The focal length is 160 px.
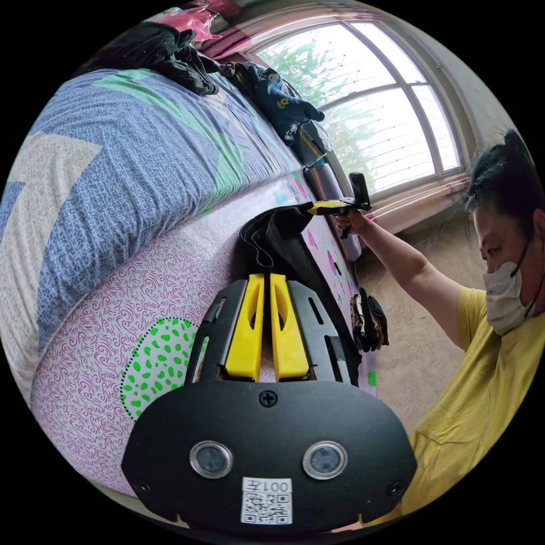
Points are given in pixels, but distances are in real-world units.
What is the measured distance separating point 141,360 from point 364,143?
2933mm

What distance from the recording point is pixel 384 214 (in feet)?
4.95

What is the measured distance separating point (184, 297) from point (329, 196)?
1446 mm

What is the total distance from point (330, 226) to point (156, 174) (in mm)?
1466

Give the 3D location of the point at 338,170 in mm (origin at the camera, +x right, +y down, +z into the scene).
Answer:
(712, -1187, 1502)

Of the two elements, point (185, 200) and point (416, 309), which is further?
point (416, 309)

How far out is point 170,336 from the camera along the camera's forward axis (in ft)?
0.50

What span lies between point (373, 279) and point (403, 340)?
0.83 m

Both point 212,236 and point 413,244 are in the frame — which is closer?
point 212,236

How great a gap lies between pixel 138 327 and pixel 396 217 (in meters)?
2.17

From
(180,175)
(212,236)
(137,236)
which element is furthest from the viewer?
(212,236)

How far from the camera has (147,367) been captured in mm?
116

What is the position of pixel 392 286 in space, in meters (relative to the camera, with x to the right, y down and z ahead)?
(1.282, 0.116, 1.484)

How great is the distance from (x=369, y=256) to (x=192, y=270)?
2261 millimetres

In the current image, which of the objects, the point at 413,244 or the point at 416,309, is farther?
the point at 413,244

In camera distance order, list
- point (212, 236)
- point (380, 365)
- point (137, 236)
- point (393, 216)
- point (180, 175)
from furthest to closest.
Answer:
point (393, 216)
point (380, 365)
point (212, 236)
point (180, 175)
point (137, 236)

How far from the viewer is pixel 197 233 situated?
22.6 cm

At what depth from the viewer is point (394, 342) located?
1.11 metres

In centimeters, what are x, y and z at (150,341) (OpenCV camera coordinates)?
(-13.1, 6.9, 13.0)

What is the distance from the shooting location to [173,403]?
40mm

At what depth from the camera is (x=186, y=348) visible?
162 millimetres

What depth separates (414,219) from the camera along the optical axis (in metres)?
1.39

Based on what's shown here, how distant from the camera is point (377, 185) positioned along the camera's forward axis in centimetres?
184.1
